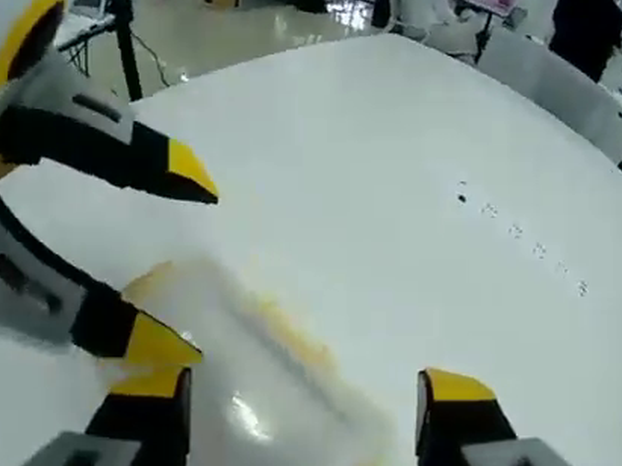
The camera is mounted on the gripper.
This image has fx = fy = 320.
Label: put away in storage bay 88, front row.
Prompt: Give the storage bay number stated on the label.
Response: Bay 88

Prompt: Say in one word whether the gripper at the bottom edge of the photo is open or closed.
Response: Open

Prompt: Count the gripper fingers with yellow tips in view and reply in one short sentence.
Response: There are four gripper fingers with yellow tips.

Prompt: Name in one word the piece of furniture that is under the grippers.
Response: Table

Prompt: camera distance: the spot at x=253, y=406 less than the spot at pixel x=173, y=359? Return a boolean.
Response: false

